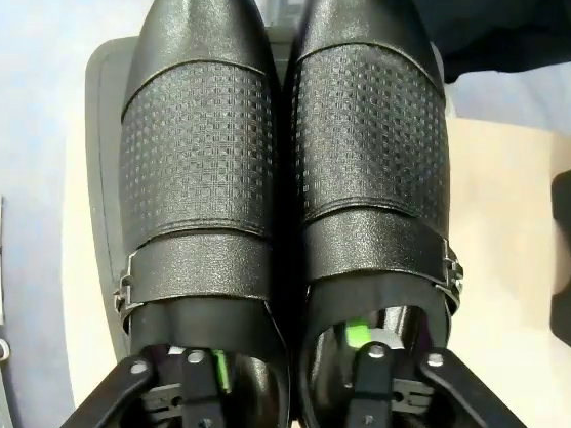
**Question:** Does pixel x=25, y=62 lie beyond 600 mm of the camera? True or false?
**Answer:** True.

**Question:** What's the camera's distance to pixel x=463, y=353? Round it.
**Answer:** I'd say 31 cm.

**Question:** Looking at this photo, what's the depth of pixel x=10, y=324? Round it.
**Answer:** 113 cm.

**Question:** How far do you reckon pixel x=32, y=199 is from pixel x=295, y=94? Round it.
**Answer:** They're about 138 cm apart.

